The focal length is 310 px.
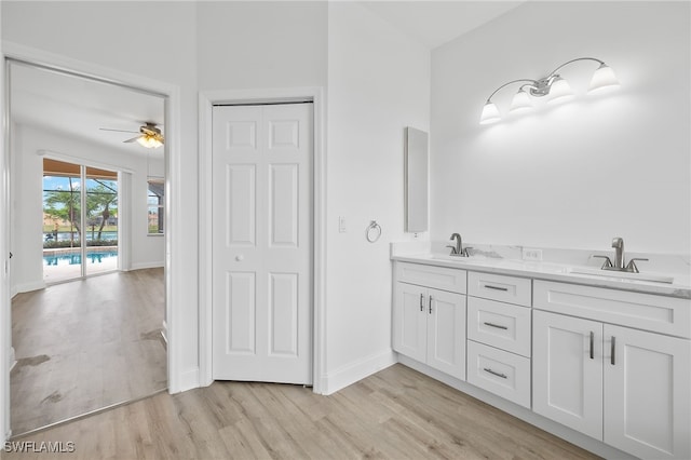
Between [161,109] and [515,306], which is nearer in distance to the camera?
[515,306]

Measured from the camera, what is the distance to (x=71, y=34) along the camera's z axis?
1740 millimetres

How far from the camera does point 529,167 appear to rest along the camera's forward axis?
89.4 inches

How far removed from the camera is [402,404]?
78.4 inches

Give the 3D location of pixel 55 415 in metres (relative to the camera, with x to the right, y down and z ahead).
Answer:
(-1.71, 1.09, 1.80)

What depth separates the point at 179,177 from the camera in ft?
6.85

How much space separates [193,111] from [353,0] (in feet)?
4.67

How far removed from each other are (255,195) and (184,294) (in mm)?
843

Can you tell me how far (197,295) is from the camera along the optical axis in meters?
2.18

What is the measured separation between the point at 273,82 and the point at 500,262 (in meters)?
2.02

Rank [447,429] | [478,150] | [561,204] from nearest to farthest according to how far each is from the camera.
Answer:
[447,429], [561,204], [478,150]

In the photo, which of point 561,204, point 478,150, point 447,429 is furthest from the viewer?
point 478,150

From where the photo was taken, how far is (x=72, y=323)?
2701mm

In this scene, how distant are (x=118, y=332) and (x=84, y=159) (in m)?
1.54

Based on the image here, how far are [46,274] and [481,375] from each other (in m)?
3.29

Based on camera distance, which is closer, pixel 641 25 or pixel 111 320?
pixel 641 25

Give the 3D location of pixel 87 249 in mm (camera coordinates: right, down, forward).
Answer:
(-2197, 170, 2609)

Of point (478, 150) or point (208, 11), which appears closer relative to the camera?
point (208, 11)

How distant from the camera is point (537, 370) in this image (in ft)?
5.62

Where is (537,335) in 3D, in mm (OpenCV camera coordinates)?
(1075, 591, 1716)

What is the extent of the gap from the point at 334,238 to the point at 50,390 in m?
2.12

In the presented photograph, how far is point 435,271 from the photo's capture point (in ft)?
7.34

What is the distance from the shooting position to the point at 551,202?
7.08 ft
